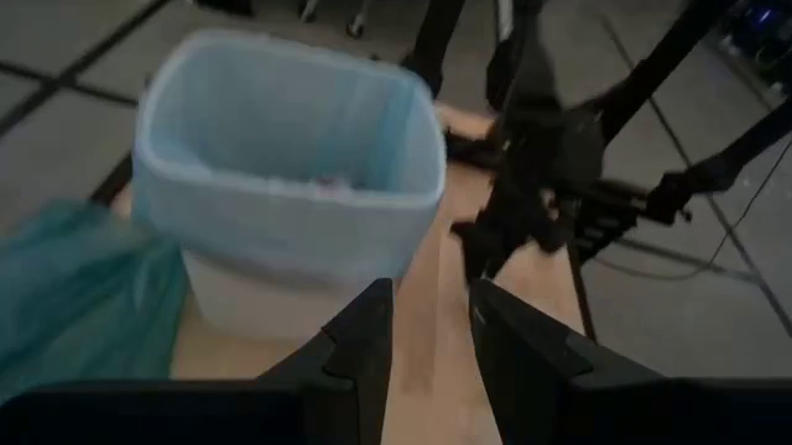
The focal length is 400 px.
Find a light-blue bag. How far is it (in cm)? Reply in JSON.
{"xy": [285, 111], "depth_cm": 40.2}
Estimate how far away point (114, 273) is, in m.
0.442
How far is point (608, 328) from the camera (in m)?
1.640
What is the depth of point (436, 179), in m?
0.310
